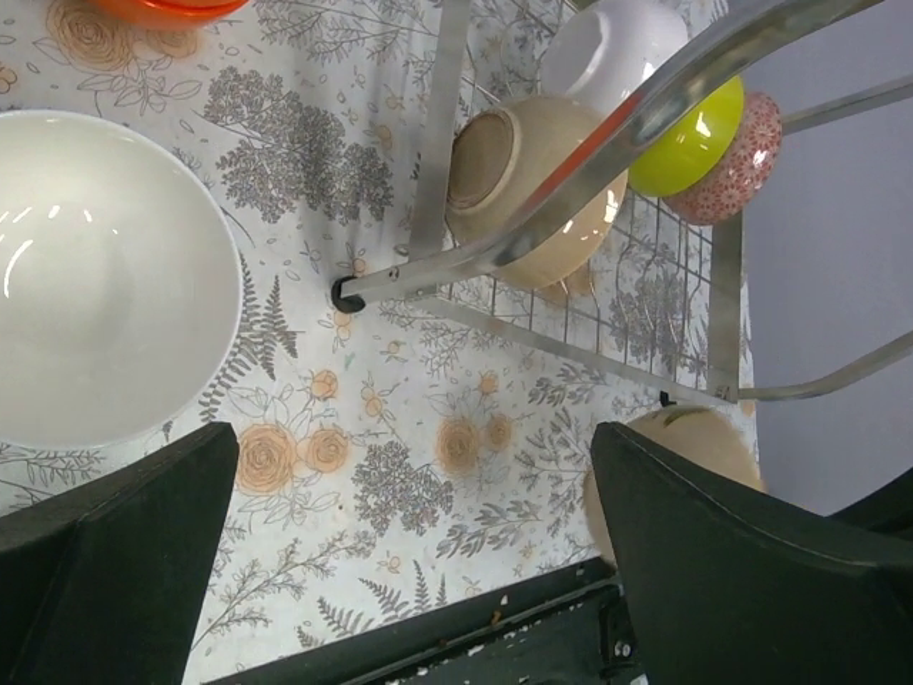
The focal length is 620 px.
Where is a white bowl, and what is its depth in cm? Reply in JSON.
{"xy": [47, 256], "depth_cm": 25.2}
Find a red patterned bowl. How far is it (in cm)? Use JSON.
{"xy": [715, 199], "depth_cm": 49.2}
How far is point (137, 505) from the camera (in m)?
0.10
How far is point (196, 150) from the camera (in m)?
0.33
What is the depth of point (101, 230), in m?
0.26
